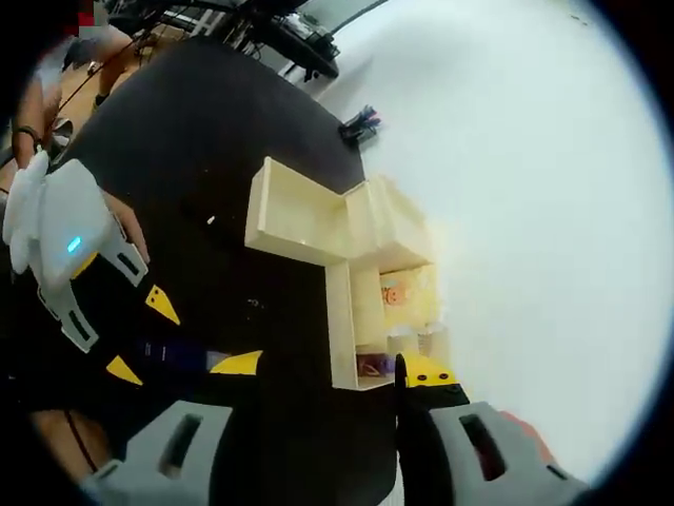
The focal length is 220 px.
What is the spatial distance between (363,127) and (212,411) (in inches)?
29.73

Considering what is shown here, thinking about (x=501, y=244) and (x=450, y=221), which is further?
(x=450, y=221)

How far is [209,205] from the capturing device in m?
0.265

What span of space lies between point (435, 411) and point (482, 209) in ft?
1.570

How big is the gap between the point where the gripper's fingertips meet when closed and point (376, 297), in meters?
0.269

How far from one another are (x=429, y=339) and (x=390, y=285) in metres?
0.139

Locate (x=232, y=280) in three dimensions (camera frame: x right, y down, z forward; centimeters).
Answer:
(-12.9, 3.7, 26.1)

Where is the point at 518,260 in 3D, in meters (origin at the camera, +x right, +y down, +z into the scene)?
(0.365, 0.018, 0.330)

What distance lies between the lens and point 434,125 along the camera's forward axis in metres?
0.537

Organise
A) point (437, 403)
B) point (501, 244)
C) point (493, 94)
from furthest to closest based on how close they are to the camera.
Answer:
point (493, 94), point (501, 244), point (437, 403)

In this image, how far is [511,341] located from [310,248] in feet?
1.354

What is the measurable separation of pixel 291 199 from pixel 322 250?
0.347 ft

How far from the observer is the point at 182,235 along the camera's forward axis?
0.225 meters

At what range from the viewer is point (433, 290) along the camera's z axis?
1.229 feet

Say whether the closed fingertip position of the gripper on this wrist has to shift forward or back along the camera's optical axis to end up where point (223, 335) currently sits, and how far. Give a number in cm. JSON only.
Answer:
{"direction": "forward", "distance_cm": 10.0}

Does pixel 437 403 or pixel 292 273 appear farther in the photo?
pixel 292 273

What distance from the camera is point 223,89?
0.334m

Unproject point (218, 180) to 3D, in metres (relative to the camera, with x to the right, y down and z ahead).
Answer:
(-0.169, -0.105, 0.285)

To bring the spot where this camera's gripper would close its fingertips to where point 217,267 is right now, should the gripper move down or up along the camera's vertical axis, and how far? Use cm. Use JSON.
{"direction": "up", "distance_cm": 3.7}

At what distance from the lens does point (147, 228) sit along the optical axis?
19.1 centimetres

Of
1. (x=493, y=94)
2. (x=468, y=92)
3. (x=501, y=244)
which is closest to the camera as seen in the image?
(x=501, y=244)

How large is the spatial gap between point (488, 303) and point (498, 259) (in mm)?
90

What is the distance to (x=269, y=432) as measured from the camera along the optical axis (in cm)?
21.1

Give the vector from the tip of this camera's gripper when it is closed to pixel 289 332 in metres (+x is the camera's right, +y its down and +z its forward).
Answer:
(-0.075, 0.060, 0.173)

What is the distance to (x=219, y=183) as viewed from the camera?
11.22 inches

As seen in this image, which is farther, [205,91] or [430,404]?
[205,91]

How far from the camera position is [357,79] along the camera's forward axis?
87.8cm
